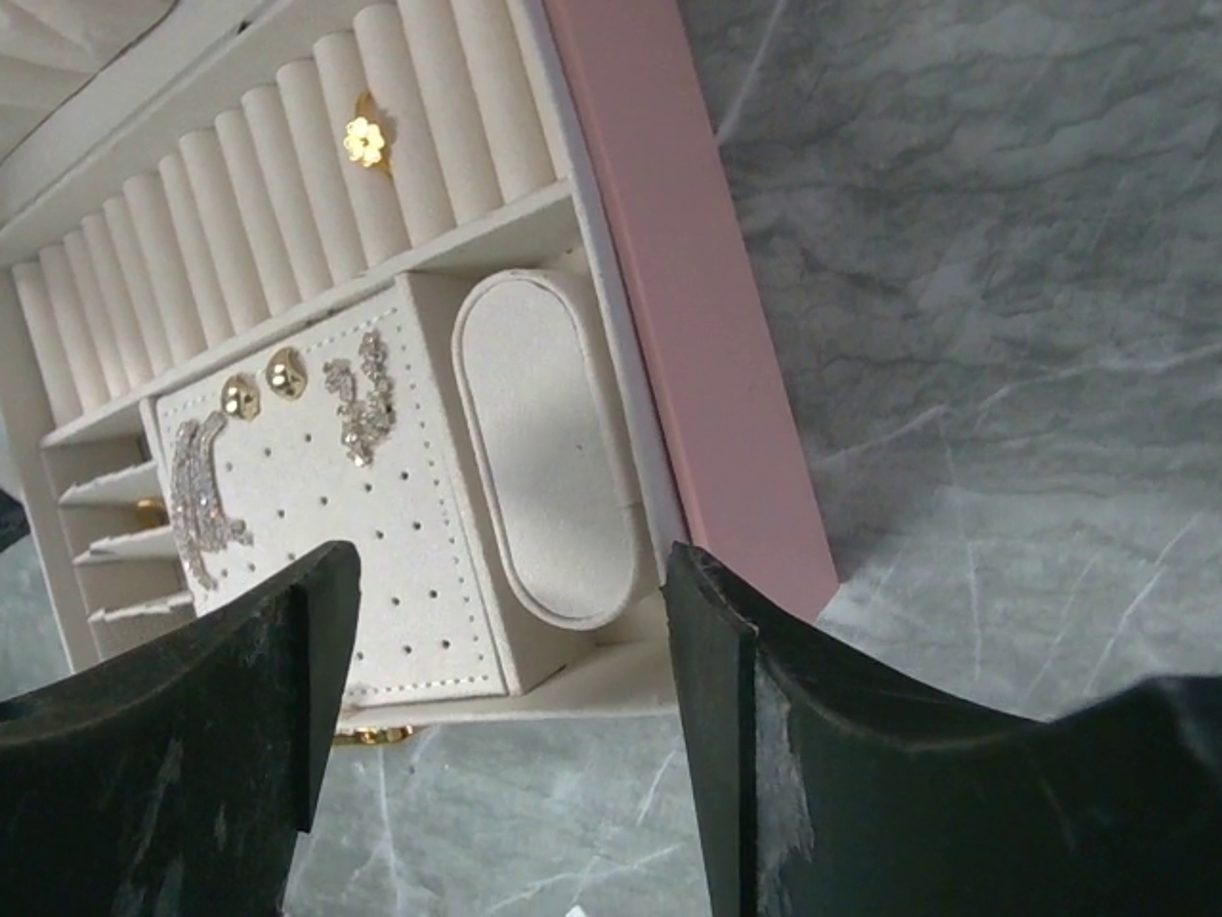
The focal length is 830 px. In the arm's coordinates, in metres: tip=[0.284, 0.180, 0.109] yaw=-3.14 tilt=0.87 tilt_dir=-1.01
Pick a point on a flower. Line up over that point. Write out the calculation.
Flower: pixel (363, 134)
Where the gripper would land: (561, 538)
Offset right in the image ≈ -0.062 m
Offset up in the image ≈ 0.085 m
Image right, in the arm's axes = (cos(yaw), sin(yaw)) = (cos(-3.14), sin(-3.14)) = (-1.000, -0.002)
Image up, in the arm's axes = (-sin(yaw), cos(yaw)) = (0.002, -1.000)
Move = offset right × image right + offset up × image up = -0.062 × (-1.000, -0.002) + 0.085 × (0.002, -1.000) = (0.062, -0.085) m
Goal = tip + move = (0.284, 0.180) + (0.062, -0.085) = (0.346, 0.095) m
Distance to move = √(0.062² + (-0.085)²) = 0.105 m
Lined up already (within 0.02 m)? 0.105 ≥ 0.02, so no
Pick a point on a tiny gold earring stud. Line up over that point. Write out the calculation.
Tiny gold earring stud: pixel (239, 392)
Where the gripper would land: (561, 538)
Offset right in the image ≈ -0.104 m
Offset up in the image ≈ 0.023 m
Image right, in the arm's axes = (cos(yaw), sin(yaw)) = (cos(-3.14), sin(-3.14)) = (-1.000, -0.002)
Image up, in the arm's axes = (-sin(yaw), cos(yaw)) = (0.002, -1.000)
Move = offset right × image right + offset up × image up = -0.104 × (-1.000, -0.002) + 0.023 × (0.002, -1.000) = (0.104, -0.023) m
Goal = tip + move = (0.284, 0.180) + (0.104, -0.023) = (0.388, 0.157) m
Distance to move = √(0.104² + (-0.023)²) = 0.107 m
Lined up already (within 0.02 m)? 0.107 ≥ 0.02, so no
